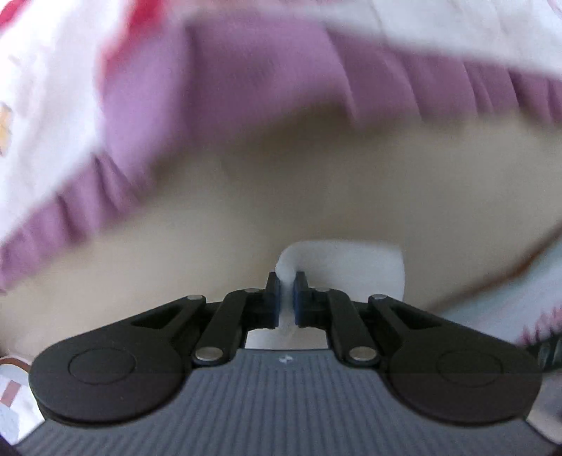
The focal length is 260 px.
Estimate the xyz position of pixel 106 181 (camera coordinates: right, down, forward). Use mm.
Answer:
(-131, -36, 158)

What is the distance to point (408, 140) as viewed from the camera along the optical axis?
0.165m

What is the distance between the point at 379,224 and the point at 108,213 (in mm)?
210

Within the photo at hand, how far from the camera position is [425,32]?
4.89 inches

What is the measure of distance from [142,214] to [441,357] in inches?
7.76

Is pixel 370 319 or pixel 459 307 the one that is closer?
pixel 370 319

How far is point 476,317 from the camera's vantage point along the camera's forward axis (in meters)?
0.166

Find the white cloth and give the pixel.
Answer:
(344, 270)

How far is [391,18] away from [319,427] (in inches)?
8.22

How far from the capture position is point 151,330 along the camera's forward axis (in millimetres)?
68

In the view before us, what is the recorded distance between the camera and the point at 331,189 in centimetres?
18.1

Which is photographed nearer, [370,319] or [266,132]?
[370,319]

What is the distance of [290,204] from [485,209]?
179mm

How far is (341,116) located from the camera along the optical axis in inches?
6.22

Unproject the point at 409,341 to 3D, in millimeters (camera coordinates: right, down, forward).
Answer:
(35, 32, 64)

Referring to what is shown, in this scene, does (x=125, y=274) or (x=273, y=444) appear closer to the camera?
(x=273, y=444)

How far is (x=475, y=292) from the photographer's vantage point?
0.632 ft

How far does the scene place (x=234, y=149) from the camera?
0.164 meters
